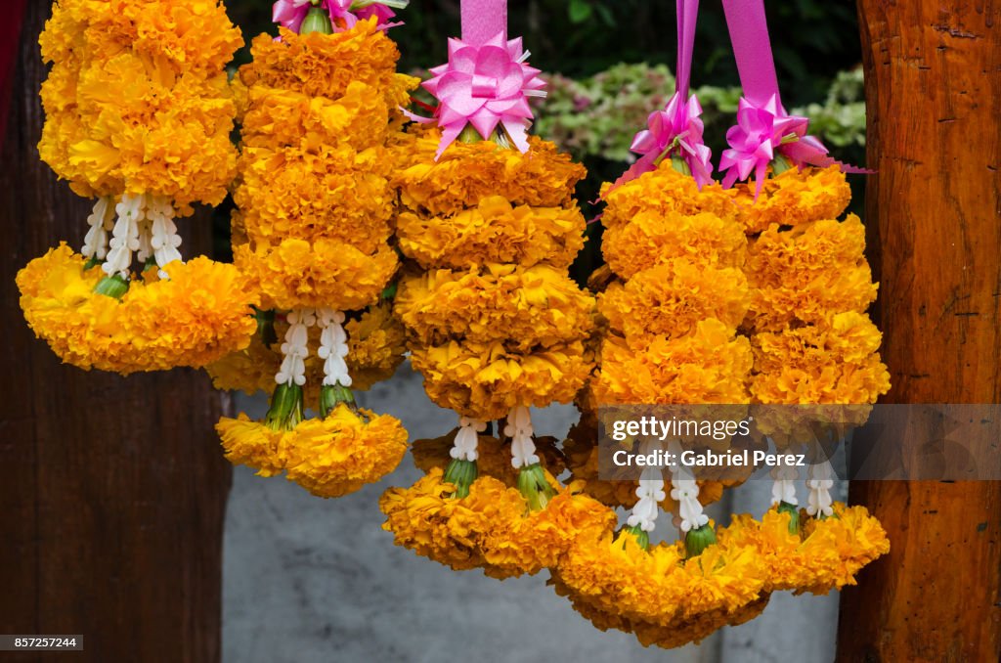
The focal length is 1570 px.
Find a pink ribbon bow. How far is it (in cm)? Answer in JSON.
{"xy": [485, 90], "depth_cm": 61.9}
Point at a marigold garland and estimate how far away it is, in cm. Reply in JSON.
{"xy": [321, 249], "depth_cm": 59.9}
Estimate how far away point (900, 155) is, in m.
0.674
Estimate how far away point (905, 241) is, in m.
0.676
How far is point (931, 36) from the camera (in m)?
0.664
